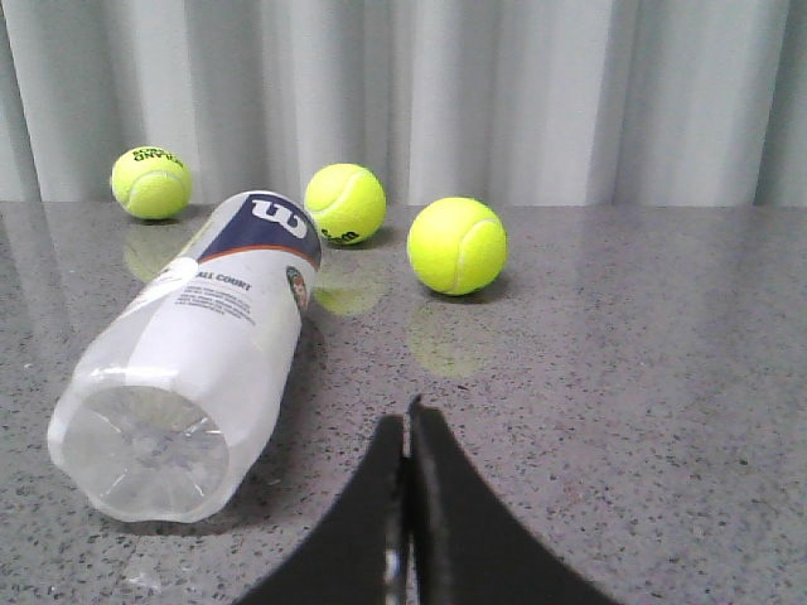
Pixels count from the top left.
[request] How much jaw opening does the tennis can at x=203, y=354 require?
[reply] 7.1 cm
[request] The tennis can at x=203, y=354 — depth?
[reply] 22.1 cm
